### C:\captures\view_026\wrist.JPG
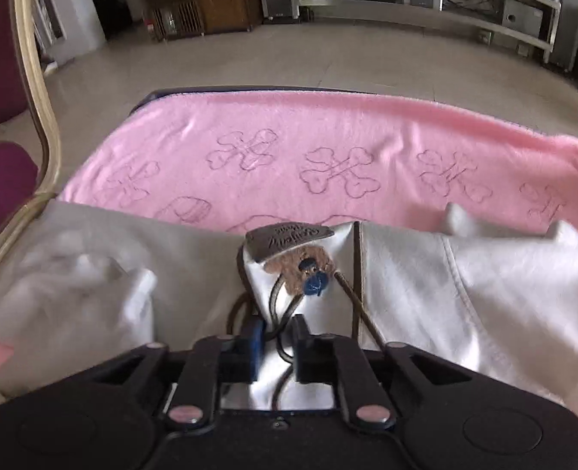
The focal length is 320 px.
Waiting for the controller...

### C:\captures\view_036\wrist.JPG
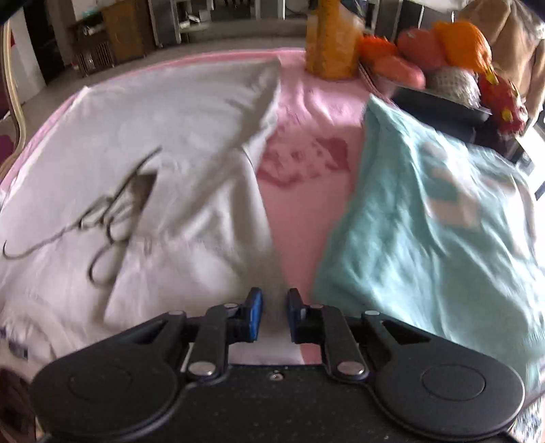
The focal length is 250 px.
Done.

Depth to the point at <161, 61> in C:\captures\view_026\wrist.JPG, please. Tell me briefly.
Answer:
Estimated at 1.678 m.
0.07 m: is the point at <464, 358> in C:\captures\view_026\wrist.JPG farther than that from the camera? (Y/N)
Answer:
Y
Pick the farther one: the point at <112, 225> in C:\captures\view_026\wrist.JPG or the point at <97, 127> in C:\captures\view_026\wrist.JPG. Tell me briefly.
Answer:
The point at <97, 127> in C:\captures\view_026\wrist.JPG.
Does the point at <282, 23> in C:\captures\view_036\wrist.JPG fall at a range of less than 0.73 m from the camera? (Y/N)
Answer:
N
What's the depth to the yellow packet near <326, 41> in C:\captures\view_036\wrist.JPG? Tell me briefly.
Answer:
Somewhere near 0.295 m.
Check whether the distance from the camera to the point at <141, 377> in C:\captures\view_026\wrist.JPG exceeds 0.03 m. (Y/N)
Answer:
Y
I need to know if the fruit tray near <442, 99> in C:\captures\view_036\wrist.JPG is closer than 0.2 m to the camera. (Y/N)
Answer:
N
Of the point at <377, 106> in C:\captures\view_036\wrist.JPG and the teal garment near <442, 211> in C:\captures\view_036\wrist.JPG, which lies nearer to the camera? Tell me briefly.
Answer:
Should be the teal garment near <442, 211> in C:\captures\view_036\wrist.JPG.
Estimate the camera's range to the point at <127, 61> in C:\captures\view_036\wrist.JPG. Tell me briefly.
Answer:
That's 1.569 m.
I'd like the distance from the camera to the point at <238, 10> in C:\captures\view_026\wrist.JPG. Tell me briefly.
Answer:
1.680 m, roughly.
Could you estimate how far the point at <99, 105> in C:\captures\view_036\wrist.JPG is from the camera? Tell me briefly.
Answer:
Maybe 0.336 m.
